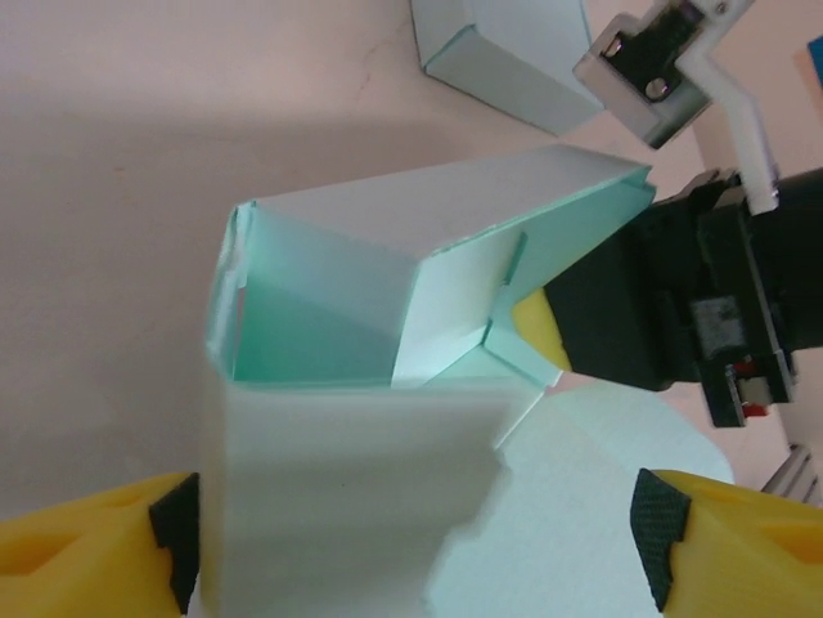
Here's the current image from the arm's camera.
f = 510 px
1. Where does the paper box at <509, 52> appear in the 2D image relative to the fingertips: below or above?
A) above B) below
A)
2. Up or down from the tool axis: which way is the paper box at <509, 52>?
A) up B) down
A)
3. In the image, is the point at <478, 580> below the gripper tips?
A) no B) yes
B)
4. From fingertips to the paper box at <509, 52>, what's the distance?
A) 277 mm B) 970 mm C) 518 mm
A)
